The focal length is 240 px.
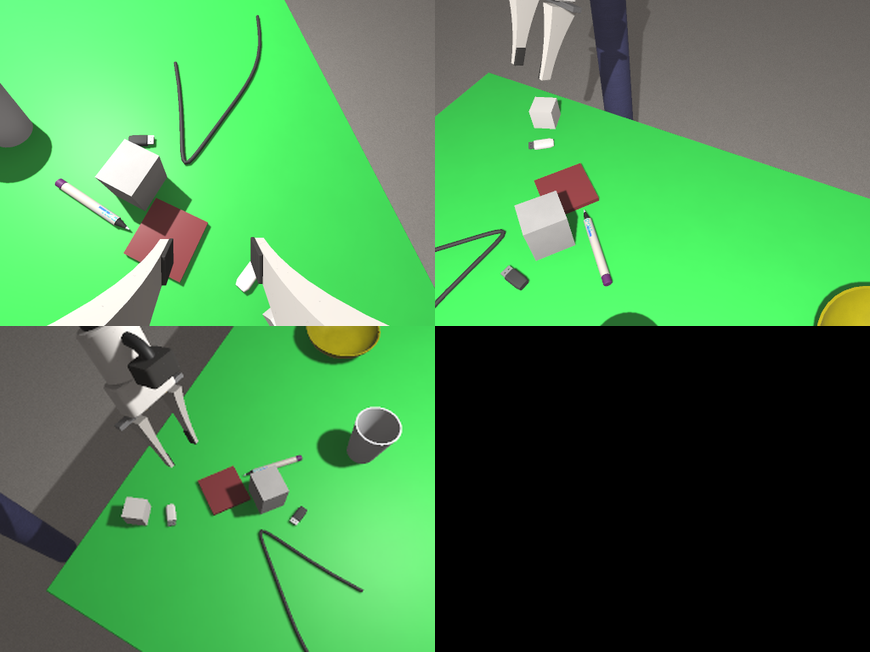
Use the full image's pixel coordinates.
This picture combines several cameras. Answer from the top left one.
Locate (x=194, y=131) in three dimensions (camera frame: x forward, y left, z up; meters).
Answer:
(0.372, 0.036, 0.048)

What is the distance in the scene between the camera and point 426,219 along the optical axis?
3.296 feet

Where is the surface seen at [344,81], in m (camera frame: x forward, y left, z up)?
(1.302, -0.680, 0.434)

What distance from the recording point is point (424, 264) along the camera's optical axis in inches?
36.58

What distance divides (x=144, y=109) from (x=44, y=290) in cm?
26.5

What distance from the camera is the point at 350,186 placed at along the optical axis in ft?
1.134

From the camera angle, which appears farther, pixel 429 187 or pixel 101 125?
pixel 429 187

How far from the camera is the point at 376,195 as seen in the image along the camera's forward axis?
34.2cm

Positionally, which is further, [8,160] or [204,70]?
[204,70]

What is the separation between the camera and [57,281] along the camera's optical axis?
0.917 ft

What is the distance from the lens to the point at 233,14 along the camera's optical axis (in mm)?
489

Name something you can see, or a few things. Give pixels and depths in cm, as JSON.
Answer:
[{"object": "tile", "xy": [167, 227], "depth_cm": 30.3}, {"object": "plug", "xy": [246, 278], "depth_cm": 28.1}, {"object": "marker", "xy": [91, 203], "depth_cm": 30.7}, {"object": "block", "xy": [133, 174], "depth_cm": 26.8}]

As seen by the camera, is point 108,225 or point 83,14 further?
point 83,14

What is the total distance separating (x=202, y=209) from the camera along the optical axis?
322mm

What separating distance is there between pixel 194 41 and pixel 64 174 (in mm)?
319

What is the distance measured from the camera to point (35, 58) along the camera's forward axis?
417 millimetres

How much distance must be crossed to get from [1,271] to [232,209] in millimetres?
280

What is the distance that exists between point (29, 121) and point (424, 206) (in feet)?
4.436
